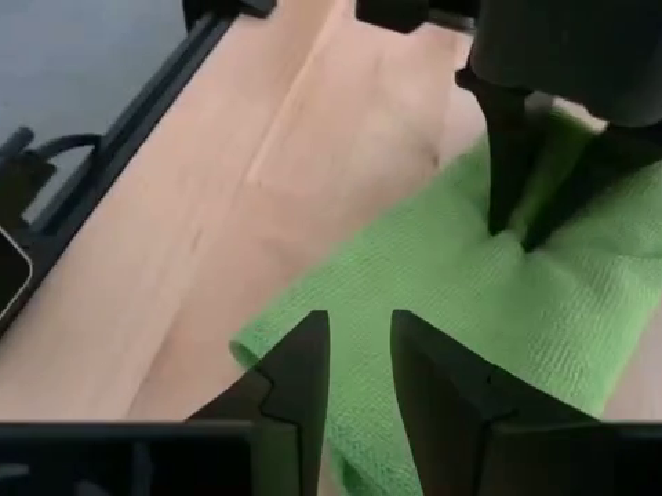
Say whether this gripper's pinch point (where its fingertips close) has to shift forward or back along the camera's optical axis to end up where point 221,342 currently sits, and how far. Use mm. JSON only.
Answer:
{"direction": "forward", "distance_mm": 64}

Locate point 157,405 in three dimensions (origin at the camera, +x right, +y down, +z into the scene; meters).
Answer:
(-0.062, 0.056, 0.157)

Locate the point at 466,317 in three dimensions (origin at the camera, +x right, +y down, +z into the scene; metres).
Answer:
(0.055, 0.028, 0.183)

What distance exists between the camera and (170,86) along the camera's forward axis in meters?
0.256

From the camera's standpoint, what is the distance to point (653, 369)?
0.619ft

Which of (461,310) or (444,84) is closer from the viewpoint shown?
(461,310)

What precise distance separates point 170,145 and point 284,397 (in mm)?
197

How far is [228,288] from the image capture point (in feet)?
0.612

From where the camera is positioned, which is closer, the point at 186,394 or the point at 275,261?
the point at 186,394

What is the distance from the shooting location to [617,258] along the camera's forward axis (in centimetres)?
19.2

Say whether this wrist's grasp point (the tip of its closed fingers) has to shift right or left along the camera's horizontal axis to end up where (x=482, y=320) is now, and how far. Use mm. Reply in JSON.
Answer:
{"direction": "right", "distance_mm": 53}

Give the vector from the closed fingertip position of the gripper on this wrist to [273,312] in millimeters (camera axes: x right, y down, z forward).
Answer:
(-31, 6, 64)

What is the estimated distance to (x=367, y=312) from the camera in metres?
0.180

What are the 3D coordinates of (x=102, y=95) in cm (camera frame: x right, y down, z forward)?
(-12.6, -8.4, 24.3)

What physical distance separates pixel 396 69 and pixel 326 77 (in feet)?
0.158

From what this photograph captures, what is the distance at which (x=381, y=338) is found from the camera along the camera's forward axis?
0.576ft

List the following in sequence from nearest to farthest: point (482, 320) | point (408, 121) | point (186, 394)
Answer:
point (186, 394), point (482, 320), point (408, 121)

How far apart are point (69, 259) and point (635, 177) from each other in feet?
0.770

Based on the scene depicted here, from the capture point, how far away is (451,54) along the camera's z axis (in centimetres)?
30.8

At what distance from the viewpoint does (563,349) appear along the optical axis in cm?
17.0

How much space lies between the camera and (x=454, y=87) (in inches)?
11.27

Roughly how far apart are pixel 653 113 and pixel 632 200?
0.346 feet

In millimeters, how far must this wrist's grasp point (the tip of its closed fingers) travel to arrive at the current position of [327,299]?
72

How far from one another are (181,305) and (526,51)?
0.147m

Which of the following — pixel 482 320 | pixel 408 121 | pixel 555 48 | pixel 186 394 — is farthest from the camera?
pixel 408 121

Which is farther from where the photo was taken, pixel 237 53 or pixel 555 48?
pixel 237 53
